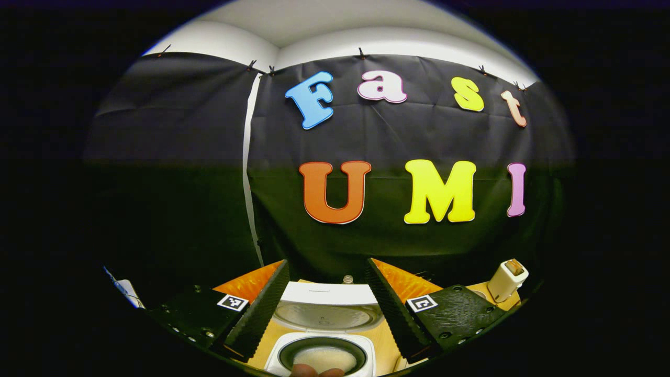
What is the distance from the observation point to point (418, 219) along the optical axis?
0.61 meters

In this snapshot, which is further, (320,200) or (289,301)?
(320,200)

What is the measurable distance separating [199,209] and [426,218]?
948 millimetres

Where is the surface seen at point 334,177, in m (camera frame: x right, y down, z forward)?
(-0.001, -0.064, 0.680)

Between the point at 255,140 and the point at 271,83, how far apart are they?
40.0 centimetres

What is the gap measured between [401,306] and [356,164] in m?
0.62

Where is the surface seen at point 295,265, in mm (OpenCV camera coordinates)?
(-196, 423, 747)

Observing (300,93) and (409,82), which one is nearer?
(409,82)

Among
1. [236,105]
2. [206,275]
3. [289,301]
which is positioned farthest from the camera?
[236,105]

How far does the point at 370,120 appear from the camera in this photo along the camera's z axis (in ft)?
2.05

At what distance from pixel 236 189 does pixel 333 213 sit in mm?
466

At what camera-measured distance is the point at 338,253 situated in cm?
69.1

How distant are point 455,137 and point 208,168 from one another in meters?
1.05

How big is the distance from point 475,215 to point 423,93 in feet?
2.13

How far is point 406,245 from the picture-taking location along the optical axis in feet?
2.06

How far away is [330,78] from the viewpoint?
62.7cm

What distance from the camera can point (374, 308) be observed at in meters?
0.17

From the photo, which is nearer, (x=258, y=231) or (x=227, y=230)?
(x=227, y=230)

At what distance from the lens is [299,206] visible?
0.72 m

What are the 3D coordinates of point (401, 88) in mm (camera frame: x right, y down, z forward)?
(294, -512, 563)

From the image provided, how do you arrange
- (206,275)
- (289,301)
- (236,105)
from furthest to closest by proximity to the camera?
(236,105)
(206,275)
(289,301)

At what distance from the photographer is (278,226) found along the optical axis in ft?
2.43

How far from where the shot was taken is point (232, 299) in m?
0.06
